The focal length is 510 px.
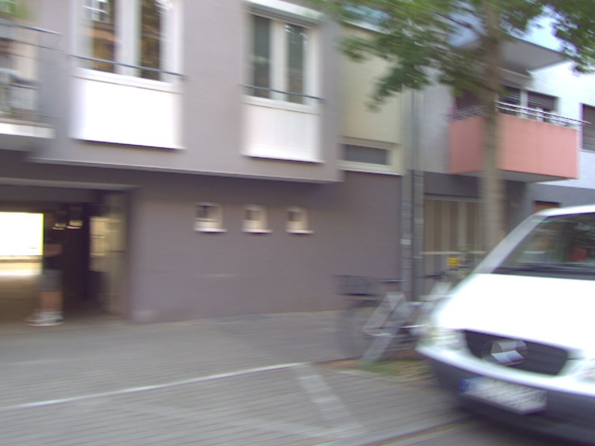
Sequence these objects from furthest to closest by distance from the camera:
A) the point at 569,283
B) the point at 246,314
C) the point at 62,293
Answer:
1. the point at 62,293
2. the point at 246,314
3. the point at 569,283

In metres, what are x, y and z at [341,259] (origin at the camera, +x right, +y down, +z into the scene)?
(0.83, 0.68, 10.03)

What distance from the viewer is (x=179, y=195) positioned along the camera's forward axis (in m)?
8.14

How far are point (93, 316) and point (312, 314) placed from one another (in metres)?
3.59

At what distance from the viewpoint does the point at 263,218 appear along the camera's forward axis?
29.6 feet

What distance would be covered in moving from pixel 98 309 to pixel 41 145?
11.6ft

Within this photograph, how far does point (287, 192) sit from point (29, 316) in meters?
4.72

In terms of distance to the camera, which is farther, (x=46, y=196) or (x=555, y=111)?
(x=555, y=111)

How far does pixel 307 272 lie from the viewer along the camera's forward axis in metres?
9.57

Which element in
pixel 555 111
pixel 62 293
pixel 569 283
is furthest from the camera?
pixel 555 111

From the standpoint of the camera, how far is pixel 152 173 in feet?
26.1

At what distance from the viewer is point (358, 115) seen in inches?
406

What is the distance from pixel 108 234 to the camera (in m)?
9.20

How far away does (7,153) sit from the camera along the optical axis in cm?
673

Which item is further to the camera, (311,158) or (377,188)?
(377,188)

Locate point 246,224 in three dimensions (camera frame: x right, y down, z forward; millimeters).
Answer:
(-912, 26, 8988)

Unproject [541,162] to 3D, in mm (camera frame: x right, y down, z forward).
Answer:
(5359, -1289, 11722)

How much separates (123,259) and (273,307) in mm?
2715

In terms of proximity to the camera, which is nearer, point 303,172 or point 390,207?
point 303,172

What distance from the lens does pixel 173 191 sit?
318 inches

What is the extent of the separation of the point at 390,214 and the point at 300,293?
2.68 m

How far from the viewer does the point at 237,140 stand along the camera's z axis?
8.17 m

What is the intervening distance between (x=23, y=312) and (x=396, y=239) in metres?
7.22
